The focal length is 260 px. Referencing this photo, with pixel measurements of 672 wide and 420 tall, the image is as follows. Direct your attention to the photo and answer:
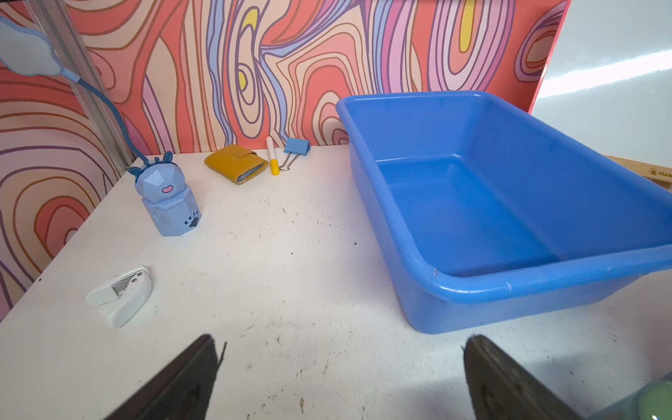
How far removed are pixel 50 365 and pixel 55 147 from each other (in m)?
0.340

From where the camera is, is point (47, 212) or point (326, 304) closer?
point (326, 304)

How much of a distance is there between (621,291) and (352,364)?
1.151 feet

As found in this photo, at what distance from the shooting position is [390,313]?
0.305m

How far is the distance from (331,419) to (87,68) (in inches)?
24.77

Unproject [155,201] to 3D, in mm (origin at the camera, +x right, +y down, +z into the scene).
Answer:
(-242, -11, 354)

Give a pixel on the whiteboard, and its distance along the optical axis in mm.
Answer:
(631,61), 429 mm

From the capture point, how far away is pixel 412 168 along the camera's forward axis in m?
0.527

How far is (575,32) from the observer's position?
0.452 metres

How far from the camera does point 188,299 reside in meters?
0.318

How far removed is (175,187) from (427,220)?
1.225ft

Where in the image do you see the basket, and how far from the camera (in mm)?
(531,284), 188 mm

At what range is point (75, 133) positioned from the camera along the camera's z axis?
1.541 feet

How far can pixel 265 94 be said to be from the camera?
1.820ft

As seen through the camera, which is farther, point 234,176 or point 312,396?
point 234,176

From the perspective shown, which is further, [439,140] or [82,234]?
[439,140]

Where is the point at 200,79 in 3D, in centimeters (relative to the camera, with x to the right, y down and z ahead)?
(-27.1, -24.5, 51.9)

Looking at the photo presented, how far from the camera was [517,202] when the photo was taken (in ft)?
1.416

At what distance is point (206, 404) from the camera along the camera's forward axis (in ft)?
0.300
